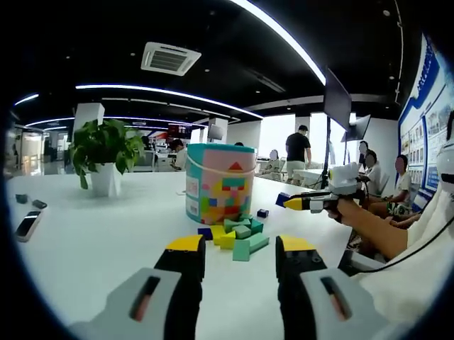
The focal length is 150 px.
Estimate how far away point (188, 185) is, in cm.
38.1
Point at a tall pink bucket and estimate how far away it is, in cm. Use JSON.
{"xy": [220, 183], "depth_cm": 34.5}
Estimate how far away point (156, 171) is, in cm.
273.4
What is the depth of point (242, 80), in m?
3.297
